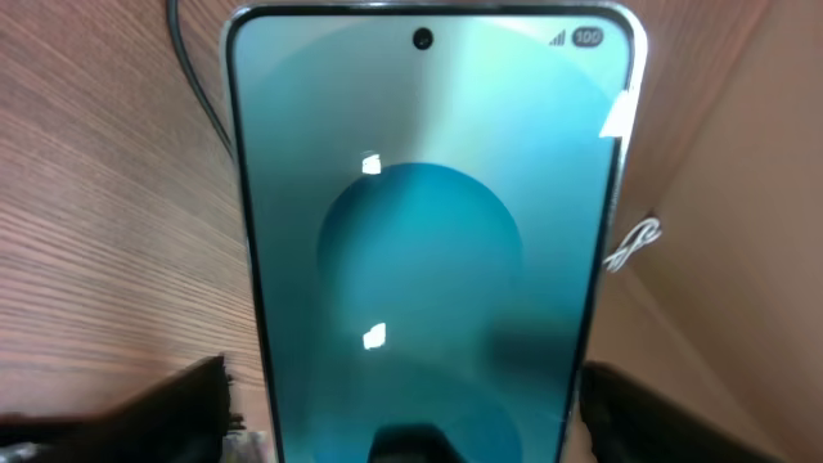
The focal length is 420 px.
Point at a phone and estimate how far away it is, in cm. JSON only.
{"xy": [432, 120], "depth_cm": 7.1}
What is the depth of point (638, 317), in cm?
88.1
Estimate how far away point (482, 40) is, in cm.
6.6
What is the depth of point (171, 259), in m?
0.274
